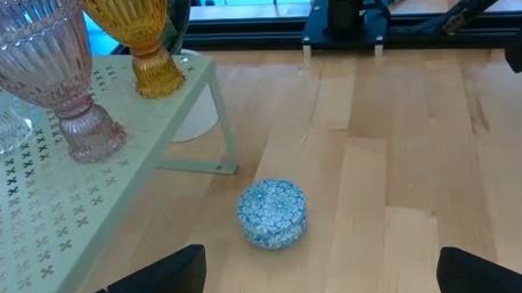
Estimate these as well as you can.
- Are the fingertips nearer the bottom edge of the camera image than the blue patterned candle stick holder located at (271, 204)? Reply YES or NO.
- YES.
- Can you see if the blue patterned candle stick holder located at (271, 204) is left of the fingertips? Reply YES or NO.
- YES.
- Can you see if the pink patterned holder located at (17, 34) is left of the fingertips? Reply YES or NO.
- YES.
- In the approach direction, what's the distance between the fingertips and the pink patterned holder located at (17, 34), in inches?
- The pink patterned holder located at (17, 34) is 3.5 inches ahead.
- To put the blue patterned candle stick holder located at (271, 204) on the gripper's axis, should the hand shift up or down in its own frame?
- For pointing at the blue patterned candle stick holder located at (271, 204), the required vertical shift in the gripper frame is down.
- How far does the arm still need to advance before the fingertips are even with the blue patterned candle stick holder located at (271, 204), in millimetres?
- About 206 millimetres, forward only.
